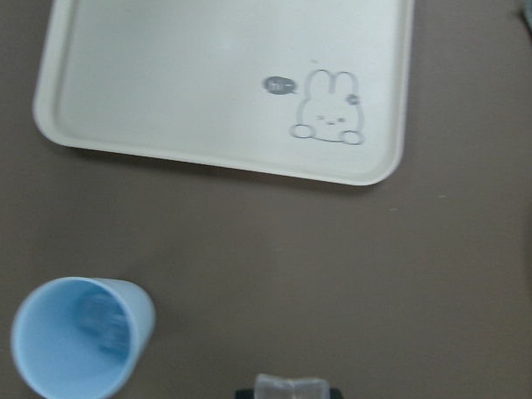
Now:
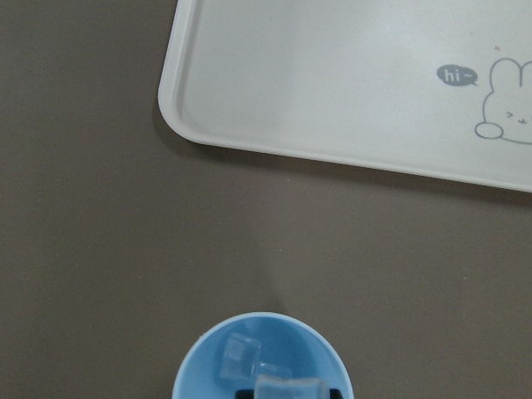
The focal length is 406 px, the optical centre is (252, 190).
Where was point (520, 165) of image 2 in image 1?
[325, 159]
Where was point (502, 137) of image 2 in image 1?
[313, 137]
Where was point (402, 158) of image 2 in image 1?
[231, 155]
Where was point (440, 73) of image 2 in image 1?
[266, 83]
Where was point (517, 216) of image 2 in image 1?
[320, 200]
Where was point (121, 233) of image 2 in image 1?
[9, 219]
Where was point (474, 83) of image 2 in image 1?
[293, 91]
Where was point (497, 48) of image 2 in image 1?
[314, 61]
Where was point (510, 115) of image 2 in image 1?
[321, 118]
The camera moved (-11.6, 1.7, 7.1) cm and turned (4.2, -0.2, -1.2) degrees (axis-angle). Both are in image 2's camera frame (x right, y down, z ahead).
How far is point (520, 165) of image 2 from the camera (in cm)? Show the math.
In image 1: (325, 159)
Lens distortion: small
Without the rotation = (325, 159) rotated by (-4.2, 0.2, 1.2) degrees = (327, 190)
Parallax in x = 327 - 520 = -193 px
Pixels from centre = 327 - 252 = 75 px
Depth = (focal length · move right - pixels from centre · move ahead) / parallax = (406 · (-11.6) - 75 · 7.1) / (-193) = (-4709.6 - 532.5) / (-193) = -5242.1 / (-193) = 27.2 cm
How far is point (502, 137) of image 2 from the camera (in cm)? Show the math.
In image 1: (313, 137)
Lens distortion: small
Without the rotation = (313, 137) rotated by (-4.2, 0.2, 1.2) degrees = (315, 168)
Parallax in x = 315 - 502 = -187 px
Pixels from centre = 315 - 252 = 63 px
Depth = (focal length · move right - pixels from centre · move ahead) / parallax = (406 · (-11.6) - 63 · 7.1) / (-187) = (-4709.6 - 447.3) / (-187) = -5156.9 / (-187) = 27.6 cm
